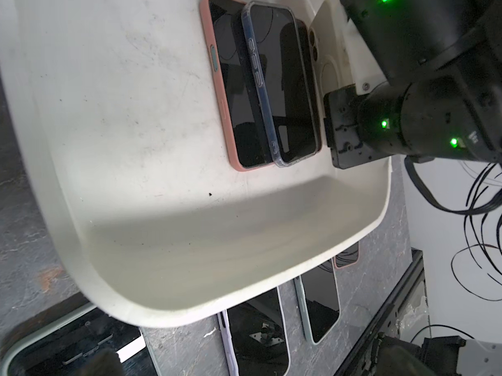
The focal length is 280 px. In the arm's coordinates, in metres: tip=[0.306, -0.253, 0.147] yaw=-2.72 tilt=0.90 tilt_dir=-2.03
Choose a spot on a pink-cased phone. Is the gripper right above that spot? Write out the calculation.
Pink-cased phone: pixel (239, 167)
Spot straight below the gripper: (168, 317)
Error right in the picture ≈ 0.108 m
Error up in the picture ≈ 0.092 m
Picture right, in the arm's axes = (cos(yaw), sin(yaw)) = (cos(-2.72), sin(-2.72)) = (-0.912, -0.409)
Picture up, in the arm's axes = (-sin(yaw), cos(yaw)) = (0.409, -0.912)
Move = error right · picture right + error up · picture up = 0.108 · (-0.912, -0.409) + 0.092 · (0.409, -0.912) = (-0.061, -0.128) m
Target = tip + move = (0.306, -0.253) + (-0.061, -0.128) = (0.245, -0.381) m
Length of the move = √((-0.061)² + (-0.128)²) = 0.142 m
Lined up (within 0.02 m)? 0.142 ≥ 0.02, so no
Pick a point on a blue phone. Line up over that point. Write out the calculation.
Blue phone: pixel (269, 23)
Spot straight below the gripper: (168, 317)
Error right in the picture ≈ 0.136 m
Error up in the picture ≈ 0.232 m
Picture right, in the arm's axes = (cos(yaw), sin(yaw)) = (cos(-2.72), sin(-2.72)) = (-0.912, -0.409)
Picture up, in the arm's axes = (-sin(yaw), cos(yaw)) = (0.409, -0.912)
Move = error right · picture right + error up · picture up = 0.136 · (-0.912, -0.409) + 0.232 · (0.409, -0.912) = (-0.029, -0.267) m
Target = tip + move = (0.306, -0.253) + (-0.029, -0.267) = (0.277, -0.520) m
Length of the move = √((-0.029)² + (-0.267)²) = 0.269 m
Lined up already (within 0.02 m)? 0.269 ≥ 0.02, so no
